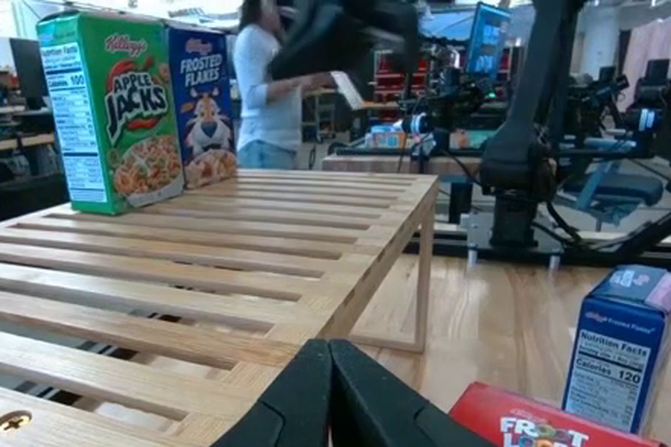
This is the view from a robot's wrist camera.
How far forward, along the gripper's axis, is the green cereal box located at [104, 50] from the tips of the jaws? 23.2 centimeters
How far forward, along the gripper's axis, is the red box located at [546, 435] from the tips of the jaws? 5.0 centimeters
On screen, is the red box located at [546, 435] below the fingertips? yes
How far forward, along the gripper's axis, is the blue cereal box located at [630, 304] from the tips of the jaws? 16.2 centimeters
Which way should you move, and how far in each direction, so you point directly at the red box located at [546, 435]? right 8.3 centimeters and down 5.8 centimeters
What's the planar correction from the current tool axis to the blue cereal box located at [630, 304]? right 18.5 centimeters and down 5.5 centimeters
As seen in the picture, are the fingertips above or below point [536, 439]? above
